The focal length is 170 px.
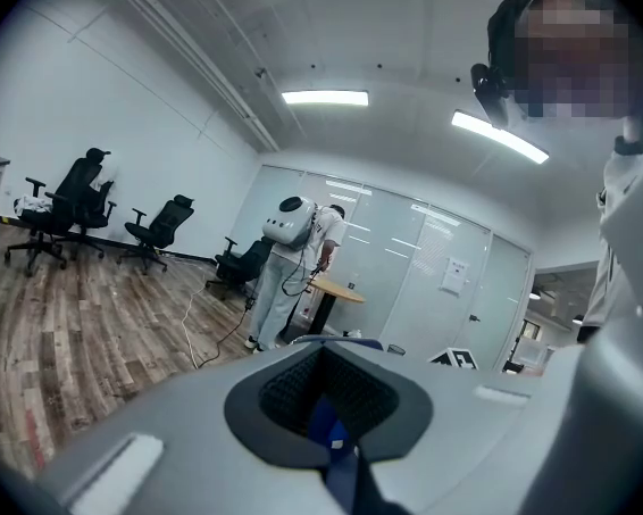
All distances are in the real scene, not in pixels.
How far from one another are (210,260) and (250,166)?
2.17 meters

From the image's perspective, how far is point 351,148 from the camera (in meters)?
2.86

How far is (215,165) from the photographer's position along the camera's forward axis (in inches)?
102.81

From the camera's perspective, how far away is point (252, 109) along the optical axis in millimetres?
2585

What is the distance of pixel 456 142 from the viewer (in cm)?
218.2

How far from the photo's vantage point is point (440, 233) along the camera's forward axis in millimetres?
2262

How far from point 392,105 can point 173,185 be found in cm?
371.8

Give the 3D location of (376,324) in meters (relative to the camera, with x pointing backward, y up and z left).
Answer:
(-2.336, -0.978, -0.802)

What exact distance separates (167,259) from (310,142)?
3434 millimetres

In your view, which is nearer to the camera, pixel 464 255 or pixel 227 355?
pixel 227 355

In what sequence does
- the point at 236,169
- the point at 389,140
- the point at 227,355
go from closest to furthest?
the point at 227,355, the point at 389,140, the point at 236,169

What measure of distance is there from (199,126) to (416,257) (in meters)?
4.05

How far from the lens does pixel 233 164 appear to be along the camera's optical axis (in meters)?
2.92

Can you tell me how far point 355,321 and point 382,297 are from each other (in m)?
0.53

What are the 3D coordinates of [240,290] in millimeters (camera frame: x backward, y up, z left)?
(-2605, -536, 1318)

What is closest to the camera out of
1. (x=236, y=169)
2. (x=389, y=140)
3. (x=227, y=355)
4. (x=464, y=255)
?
(x=227, y=355)

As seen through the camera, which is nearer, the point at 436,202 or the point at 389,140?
the point at 436,202

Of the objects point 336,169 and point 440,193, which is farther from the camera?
point 336,169

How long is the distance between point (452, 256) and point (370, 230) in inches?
51.21

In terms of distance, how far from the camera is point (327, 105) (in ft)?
8.33

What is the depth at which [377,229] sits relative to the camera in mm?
2532

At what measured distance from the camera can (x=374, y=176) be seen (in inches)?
105.13

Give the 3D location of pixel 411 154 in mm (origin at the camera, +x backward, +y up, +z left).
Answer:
(-2526, 1806, -1573)
